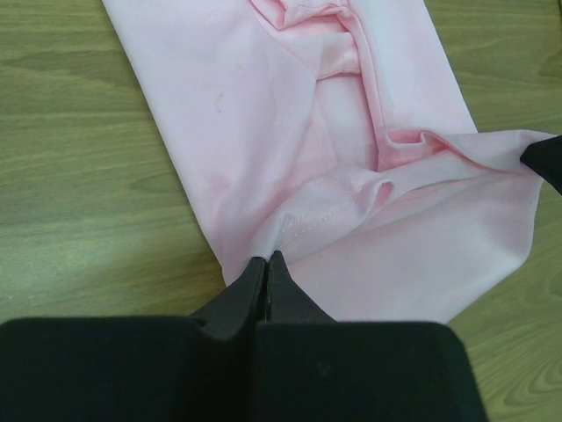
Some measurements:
The estimated distance from the surface at (343, 210) to the surface at (217, 64) is 120 mm.
The distance from the camera to the surface at (343, 210) is 181 mm.
Between the surface at (217, 64) and the surface at (493, 130), the object deeper in the scene is the surface at (493, 130).
Seen from the camera, the surface at (296, 302) lies at a depth of 88 mm.
From where the picture was taken, the surface at (342, 288) is about 221 mm away.
